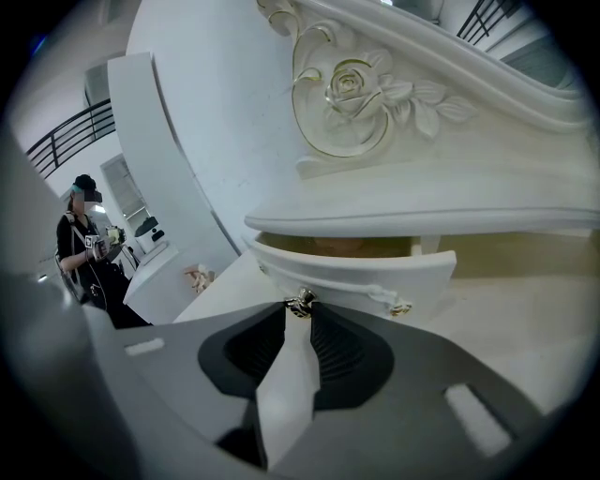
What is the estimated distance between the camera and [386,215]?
65mm

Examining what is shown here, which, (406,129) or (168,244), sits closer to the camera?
(406,129)

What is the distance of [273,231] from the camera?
11.6cm

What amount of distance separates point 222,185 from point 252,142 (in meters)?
0.265

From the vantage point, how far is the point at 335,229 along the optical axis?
0.261ft

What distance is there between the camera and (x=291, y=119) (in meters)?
0.215

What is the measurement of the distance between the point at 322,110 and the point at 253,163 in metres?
0.249

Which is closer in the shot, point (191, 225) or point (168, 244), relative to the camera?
point (168, 244)

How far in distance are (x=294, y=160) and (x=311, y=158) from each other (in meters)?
0.086

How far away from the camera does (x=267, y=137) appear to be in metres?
0.265

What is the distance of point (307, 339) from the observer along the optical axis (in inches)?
4.55

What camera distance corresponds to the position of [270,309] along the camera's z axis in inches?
3.44

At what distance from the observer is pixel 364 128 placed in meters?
0.135

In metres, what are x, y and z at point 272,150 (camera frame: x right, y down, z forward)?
(-0.062, -0.194, 0.280)

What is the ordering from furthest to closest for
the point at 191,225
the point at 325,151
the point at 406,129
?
the point at 191,225 > the point at 325,151 > the point at 406,129

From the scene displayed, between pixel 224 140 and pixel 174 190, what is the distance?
412mm

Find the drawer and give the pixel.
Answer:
(356, 275)

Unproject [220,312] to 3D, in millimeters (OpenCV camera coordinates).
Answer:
(-111, 104, 170)
